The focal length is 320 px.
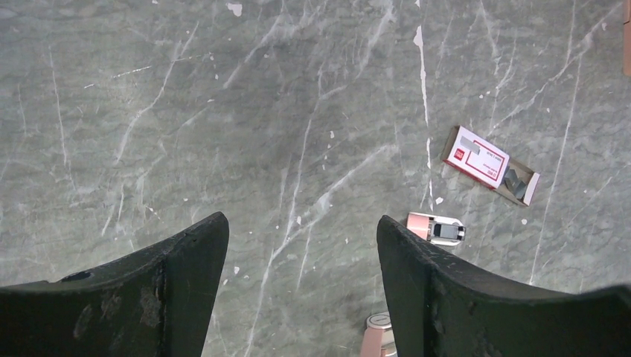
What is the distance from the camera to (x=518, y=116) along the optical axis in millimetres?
351

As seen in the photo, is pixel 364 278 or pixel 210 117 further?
pixel 364 278

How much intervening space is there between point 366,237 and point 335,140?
0.312 ft

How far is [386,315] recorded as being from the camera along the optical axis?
299mm

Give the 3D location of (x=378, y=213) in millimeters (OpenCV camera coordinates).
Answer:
(60, 32, 305)

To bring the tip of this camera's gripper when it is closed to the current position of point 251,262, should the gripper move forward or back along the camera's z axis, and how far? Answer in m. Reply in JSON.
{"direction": "forward", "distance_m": 0.124}

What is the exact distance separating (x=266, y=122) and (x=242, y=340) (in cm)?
18.7

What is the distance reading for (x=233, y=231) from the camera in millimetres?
270

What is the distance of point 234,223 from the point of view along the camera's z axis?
27.0 cm

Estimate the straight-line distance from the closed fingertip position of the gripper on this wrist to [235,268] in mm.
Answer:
146

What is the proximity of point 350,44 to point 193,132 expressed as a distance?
16.3cm

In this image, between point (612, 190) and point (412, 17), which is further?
point (612, 190)

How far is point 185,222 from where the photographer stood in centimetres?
26.0

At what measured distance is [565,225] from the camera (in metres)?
0.367

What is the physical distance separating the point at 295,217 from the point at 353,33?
0.592 feet

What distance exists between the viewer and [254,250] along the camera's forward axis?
0.274m

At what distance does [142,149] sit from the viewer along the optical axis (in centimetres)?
25.2

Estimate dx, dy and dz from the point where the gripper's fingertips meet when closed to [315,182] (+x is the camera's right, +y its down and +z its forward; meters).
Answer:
(0.006, -0.016, 0.140)

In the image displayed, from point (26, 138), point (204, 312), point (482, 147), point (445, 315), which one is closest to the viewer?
point (445, 315)

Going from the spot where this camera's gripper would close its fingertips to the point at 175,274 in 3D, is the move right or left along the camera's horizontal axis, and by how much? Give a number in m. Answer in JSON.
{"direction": "left", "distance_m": 0.034}

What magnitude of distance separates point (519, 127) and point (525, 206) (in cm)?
8.7

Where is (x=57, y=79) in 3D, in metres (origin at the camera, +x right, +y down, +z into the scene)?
(-0.193, -0.076, 0.238)

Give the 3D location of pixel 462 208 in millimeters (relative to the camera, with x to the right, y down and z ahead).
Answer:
(152, 29, 330)

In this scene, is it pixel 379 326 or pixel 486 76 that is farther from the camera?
pixel 486 76

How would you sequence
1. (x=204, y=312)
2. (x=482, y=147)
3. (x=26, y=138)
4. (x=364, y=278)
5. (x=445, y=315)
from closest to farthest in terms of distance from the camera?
(x=445, y=315)
(x=204, y=312)
(x=26, y=138)
(x=364, y=278)
(x=482, y=147)

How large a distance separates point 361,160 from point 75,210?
23.6 centimetres

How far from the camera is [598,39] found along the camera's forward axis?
1.267 feet
